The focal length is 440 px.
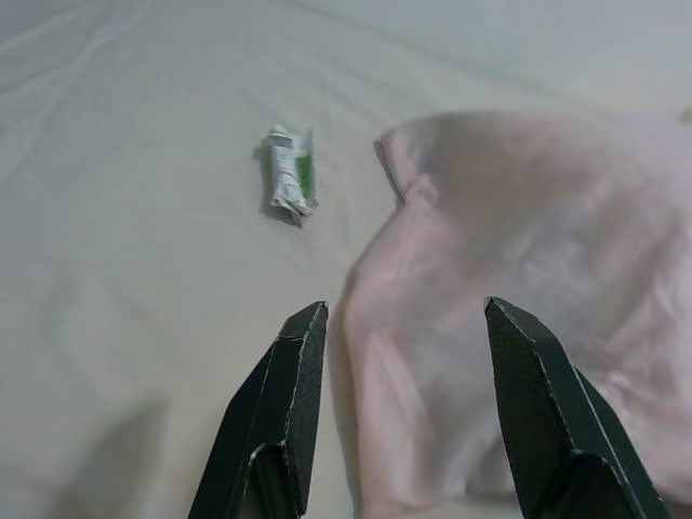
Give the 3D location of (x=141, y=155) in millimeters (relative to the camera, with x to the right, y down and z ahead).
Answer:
(-160, -78, 334)

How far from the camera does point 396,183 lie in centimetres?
42.9

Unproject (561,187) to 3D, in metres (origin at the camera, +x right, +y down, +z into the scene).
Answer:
(0.139, -0.046, 0.290)

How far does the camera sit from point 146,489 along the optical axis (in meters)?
0.173

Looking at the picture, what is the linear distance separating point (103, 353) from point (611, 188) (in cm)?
29.4

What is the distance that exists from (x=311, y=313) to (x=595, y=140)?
0.298 meters

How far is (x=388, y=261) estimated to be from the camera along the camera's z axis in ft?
1.034

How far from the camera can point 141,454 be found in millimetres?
180

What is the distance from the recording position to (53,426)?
177 millimetres

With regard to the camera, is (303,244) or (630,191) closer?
(630,191)

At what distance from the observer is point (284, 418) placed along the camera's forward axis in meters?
0.072

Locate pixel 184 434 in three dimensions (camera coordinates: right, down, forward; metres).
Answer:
(-0.073, 0.077, 0.191)

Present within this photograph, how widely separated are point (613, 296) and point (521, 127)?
21.1 cm

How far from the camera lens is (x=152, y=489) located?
17.4cm

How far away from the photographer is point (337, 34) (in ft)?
2.670

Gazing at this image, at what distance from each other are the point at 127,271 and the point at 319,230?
139 millimetres

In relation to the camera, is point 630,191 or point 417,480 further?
point 630,191

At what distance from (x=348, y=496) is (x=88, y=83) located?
40.2cm

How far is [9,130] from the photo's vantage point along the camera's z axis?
304mm

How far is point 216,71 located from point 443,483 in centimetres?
48.6

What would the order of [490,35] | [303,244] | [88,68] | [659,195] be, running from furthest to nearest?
1. [490,35]
2. [88,68]
3. [303,244]
4. [659,195]

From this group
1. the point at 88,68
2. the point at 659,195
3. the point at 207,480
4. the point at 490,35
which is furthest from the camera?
the point at 490,35

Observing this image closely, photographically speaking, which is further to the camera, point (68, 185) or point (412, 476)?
point (68, 185)
